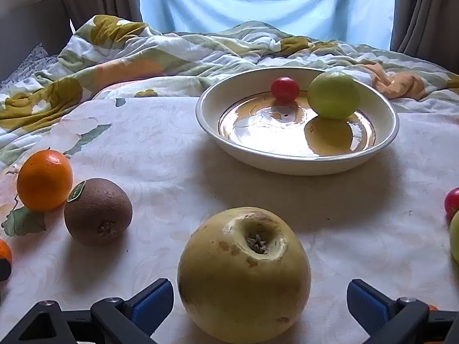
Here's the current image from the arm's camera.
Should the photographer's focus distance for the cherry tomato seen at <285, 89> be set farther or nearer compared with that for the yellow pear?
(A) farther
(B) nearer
(A) farther
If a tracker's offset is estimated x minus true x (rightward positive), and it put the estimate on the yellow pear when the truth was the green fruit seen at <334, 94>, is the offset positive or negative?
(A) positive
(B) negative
(B) negative
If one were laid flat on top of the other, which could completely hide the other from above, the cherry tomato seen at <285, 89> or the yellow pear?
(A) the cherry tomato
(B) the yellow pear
(B) the yellow pear
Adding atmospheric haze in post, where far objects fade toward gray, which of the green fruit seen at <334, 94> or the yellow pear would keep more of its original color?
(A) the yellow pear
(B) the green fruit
(A) the yellow pear
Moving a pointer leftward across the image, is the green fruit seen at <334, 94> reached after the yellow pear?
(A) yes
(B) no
(B) no
